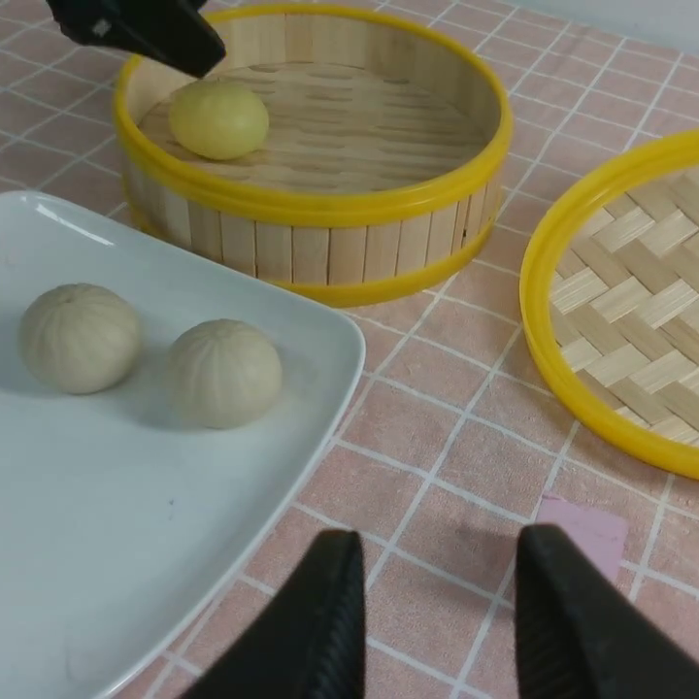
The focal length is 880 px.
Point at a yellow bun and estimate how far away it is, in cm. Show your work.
Pixel: (216, 113)
Opposite edges: (169, 120), (268, 120)
Span in pixels = 268 − 169 = 99 px
True span ≈ 5.4 cm
Distance from the camera = focal length × true span / span in pixels = 880 × 5.4 / 99 = 48.0 cm
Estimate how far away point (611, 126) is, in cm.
62.2
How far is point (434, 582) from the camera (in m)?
0.354
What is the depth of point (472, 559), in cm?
36.3
